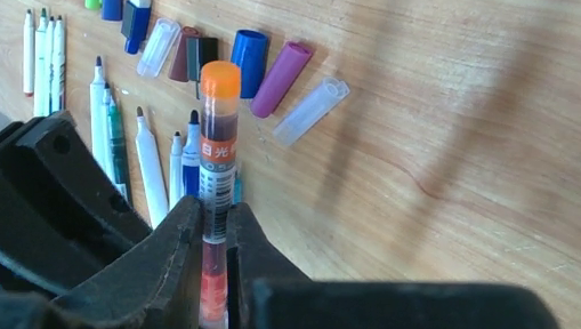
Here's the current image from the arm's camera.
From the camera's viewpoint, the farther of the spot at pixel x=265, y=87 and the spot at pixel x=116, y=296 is the spot at pixel x=265, y=87.
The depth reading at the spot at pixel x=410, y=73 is 19 cm.
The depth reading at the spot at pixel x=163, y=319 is 7 cm.
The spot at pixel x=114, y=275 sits 9 cm from the camera.
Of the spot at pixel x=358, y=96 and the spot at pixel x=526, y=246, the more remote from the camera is the spot at pixel x=358, y=96.
